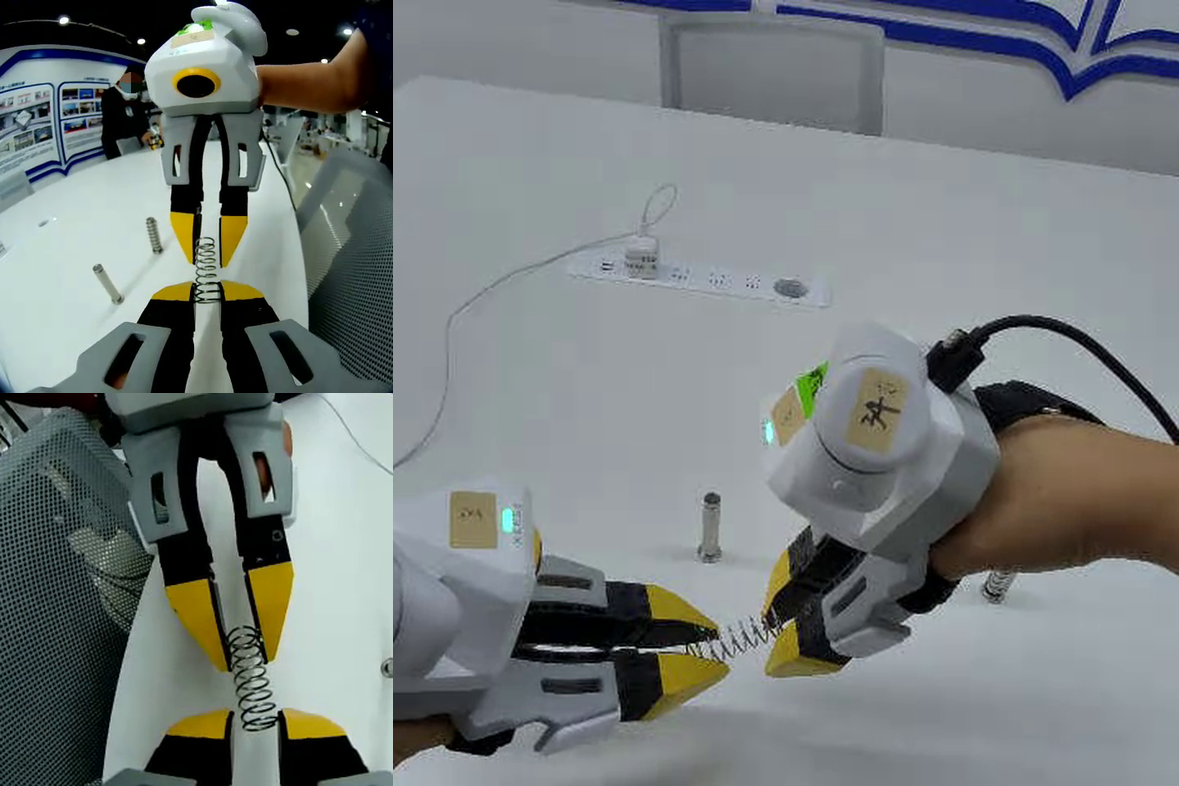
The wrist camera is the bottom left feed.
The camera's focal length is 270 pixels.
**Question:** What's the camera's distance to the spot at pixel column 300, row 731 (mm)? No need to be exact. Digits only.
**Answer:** 78

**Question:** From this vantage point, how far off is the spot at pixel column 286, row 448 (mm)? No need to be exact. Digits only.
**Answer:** 113

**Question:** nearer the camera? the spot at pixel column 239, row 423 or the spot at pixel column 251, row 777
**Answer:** spot at pixel column 239, row 423

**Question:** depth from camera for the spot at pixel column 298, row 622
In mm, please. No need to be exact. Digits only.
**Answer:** 195

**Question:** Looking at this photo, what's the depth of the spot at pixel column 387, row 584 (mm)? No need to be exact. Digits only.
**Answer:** 190

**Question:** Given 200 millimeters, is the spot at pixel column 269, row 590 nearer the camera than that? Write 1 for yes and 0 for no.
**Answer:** 1

